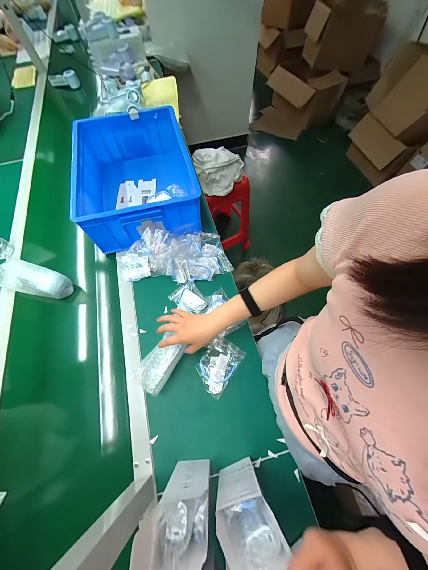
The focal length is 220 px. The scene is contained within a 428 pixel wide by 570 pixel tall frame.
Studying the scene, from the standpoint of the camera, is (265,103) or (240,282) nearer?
(240,282)

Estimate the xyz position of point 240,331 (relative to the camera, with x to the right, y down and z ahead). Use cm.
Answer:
(7.3, 12.6, 58.5)

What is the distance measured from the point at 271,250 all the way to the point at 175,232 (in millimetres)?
1713

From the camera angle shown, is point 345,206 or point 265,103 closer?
point 345,206

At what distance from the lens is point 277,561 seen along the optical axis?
10.81 inches

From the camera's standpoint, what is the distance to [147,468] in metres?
0.46

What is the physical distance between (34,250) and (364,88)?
2.57m

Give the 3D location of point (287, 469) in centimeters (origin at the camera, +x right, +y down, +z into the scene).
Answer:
(15.6, 39.3, 45.7)

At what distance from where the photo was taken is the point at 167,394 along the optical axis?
1.727 ft

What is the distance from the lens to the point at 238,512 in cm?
33.0

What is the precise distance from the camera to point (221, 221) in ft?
6.00

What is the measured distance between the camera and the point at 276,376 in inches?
16.51

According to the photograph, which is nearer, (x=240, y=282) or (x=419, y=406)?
(x=419, y=406)

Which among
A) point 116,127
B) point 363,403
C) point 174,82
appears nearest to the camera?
point 363,403

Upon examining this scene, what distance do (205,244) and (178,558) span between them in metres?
0.63

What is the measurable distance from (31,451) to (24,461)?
27mm

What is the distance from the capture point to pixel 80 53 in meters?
1.41

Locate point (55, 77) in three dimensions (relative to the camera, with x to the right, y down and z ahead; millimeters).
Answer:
(-814, -1062, 1102)

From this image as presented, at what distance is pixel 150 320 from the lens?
60.0 centimetres

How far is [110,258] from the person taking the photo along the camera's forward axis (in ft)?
2.36

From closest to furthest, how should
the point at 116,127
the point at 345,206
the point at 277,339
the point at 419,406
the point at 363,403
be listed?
the point at 419,406 < the point at 363,403 < the point at 345,206 < the point at 277,339 < the point at 116,127

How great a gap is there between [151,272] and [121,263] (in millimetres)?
96

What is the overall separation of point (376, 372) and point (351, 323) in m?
0.04
